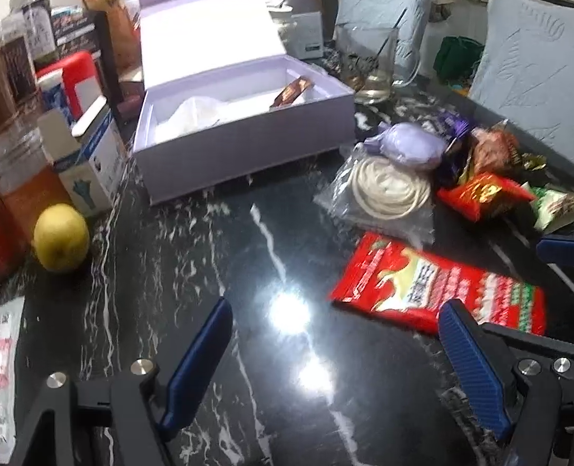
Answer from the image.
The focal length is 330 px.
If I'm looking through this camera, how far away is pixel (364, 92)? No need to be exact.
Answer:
40 cm.
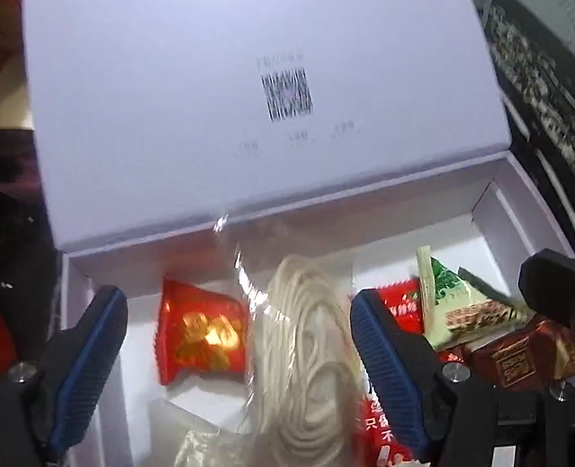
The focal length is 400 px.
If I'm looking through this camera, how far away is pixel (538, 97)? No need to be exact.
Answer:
28 cm.
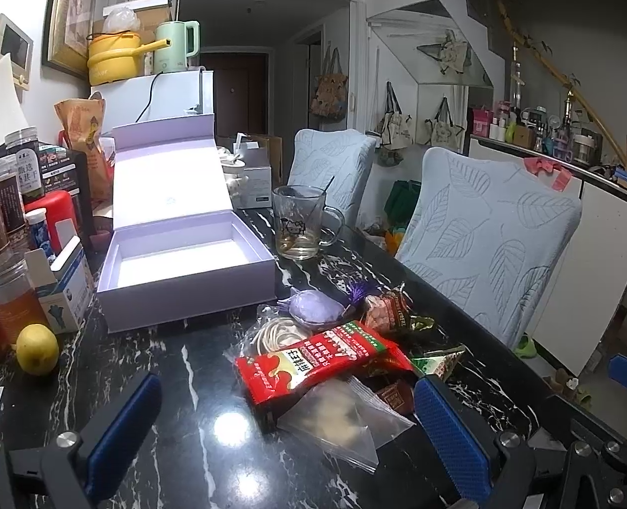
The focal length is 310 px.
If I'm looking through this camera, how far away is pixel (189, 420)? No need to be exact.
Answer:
21 cm.
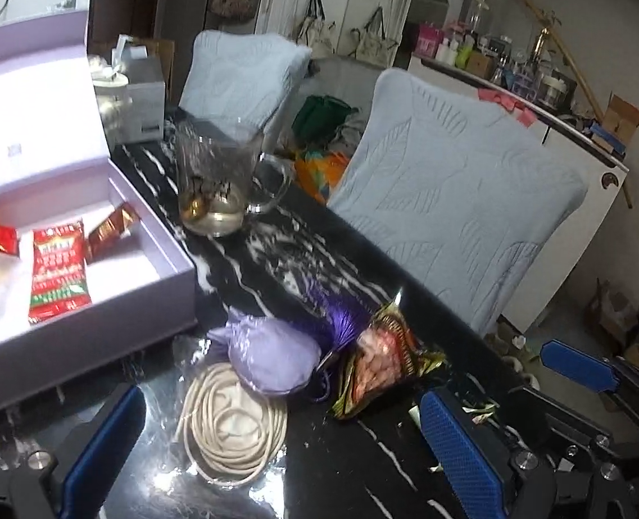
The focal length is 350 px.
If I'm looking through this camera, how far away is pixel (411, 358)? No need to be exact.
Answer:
24 cm.
